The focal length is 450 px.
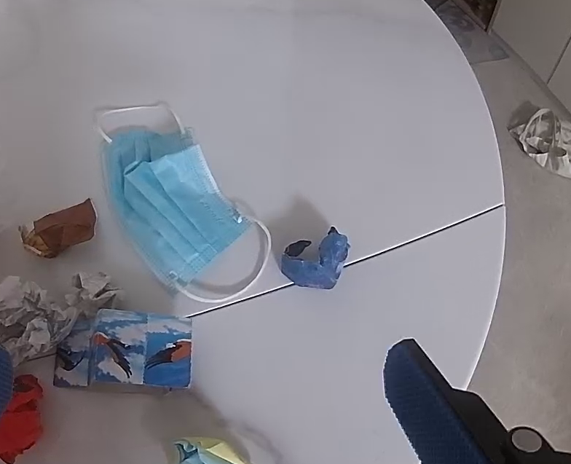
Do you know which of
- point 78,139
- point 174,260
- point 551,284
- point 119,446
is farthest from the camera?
point 551,284

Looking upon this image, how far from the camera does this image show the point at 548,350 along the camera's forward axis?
3.635ft

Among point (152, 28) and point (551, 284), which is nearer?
point (152, 28)

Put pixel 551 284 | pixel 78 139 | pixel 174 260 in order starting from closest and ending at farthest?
pixel 174 260 → pixel 78 139 → pixel 551 284

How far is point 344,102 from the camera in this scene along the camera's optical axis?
43.3 cm

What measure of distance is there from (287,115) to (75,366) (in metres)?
0.287

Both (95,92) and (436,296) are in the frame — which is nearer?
(436,296)

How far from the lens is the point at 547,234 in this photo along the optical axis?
1.297 m

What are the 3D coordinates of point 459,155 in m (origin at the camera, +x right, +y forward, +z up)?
(0.173, 0.413, 0.072)

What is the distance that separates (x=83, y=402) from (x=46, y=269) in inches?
4.41

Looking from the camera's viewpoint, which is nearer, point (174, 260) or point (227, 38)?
point (174, 260)

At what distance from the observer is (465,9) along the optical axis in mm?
1906

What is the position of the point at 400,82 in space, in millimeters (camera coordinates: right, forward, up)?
(128, 457, 157)

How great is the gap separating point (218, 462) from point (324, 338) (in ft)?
0.374

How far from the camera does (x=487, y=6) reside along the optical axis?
5.827ft

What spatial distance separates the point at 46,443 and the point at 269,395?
15.9cm

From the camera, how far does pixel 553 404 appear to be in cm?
102.9

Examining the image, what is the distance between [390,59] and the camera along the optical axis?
1.566 feet

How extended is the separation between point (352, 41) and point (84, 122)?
1.026ft

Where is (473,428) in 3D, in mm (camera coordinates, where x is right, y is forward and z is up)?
(38, 77, -38)

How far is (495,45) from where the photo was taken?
179.2cm

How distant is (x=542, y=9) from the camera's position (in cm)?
147.1

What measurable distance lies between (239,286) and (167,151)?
0.132m
